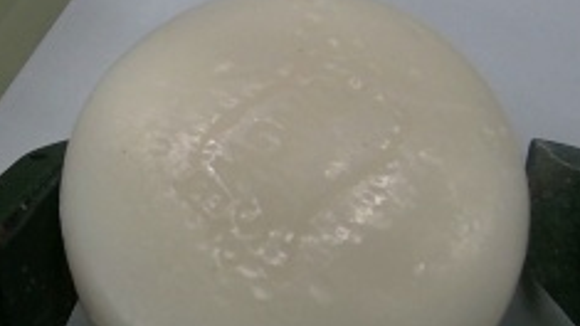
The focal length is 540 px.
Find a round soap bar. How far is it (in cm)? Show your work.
Position in the image: (294, 206)
Endpoints: (62, 212), (526, 212)
Size in pixels = 526 - 62 = 464 px
Real size ≈ 6.0 cm
Distance from the camera = focal length * real size / size in pixels = 540 * 6.0 / 464 = 7.0 cm
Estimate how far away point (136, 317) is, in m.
0.062
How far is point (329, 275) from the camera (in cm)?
6.4
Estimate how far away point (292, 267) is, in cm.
6.4
